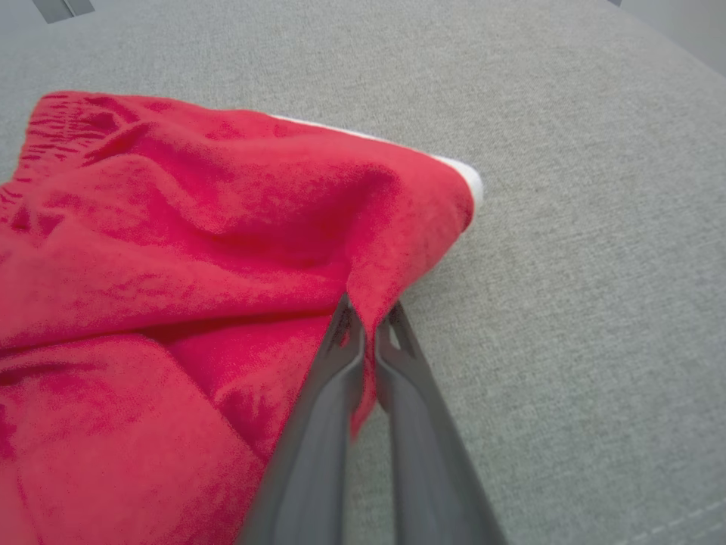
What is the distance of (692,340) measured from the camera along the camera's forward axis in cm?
11.4

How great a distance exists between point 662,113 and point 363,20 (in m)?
0.173

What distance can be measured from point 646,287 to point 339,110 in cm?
14.5

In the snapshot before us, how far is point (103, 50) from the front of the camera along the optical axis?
9.14 inches

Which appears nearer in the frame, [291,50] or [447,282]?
[447,282]

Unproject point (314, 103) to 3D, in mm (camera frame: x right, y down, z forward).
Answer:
(-24, -84, 183)

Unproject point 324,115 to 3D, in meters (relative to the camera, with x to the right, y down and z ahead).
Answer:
(-0.018, -0.075, 0.178)

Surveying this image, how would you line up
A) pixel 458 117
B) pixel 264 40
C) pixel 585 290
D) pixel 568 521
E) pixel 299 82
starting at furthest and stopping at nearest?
1. pixel 264 40
2. pixel 299 82
3. pixel 458 117
4. pixel 585 290
5. pixel 568 521

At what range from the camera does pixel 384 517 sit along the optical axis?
0.098 m

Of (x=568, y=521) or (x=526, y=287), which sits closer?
(x=568, y=521)

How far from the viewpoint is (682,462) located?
0.322ft

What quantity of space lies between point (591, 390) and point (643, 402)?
0.014 metres

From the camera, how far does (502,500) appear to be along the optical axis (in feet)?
0.317

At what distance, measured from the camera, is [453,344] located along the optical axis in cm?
11.6

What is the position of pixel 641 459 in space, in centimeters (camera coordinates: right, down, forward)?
(7.5, 5.0, 9.9)

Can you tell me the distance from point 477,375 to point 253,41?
228mm

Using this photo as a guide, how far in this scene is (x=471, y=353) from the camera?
0.115 metres

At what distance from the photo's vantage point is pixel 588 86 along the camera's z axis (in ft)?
0.586

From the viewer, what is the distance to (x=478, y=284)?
0.126 meters

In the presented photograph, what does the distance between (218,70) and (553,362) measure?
21.8cm

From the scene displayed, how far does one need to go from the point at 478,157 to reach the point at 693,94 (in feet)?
0.382

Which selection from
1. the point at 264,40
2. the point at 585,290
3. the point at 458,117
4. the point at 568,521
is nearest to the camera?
the point at 568,521

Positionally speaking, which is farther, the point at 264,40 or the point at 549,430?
the point at 264,40
